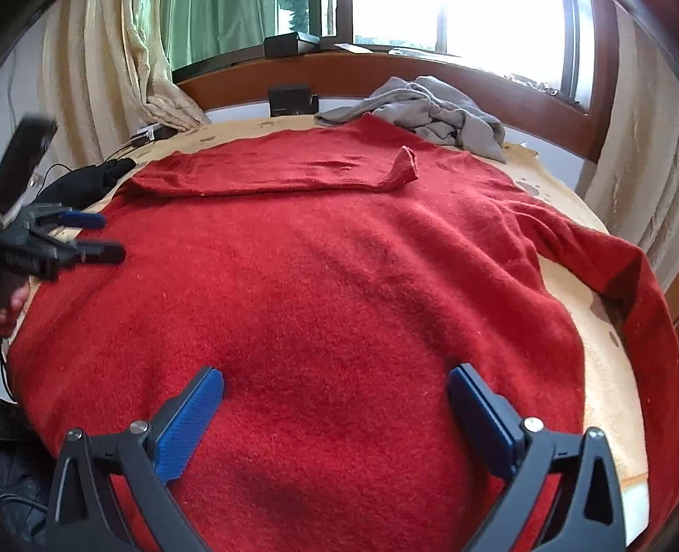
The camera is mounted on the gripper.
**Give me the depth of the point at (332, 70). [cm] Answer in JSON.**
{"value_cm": 48}

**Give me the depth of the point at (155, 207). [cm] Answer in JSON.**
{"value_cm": 22}

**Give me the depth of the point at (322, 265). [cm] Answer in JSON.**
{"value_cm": 16}

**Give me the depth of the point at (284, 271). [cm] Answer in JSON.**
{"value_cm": 15}

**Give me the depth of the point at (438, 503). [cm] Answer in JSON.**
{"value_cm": 7}

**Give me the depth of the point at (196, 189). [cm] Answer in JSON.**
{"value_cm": 23}

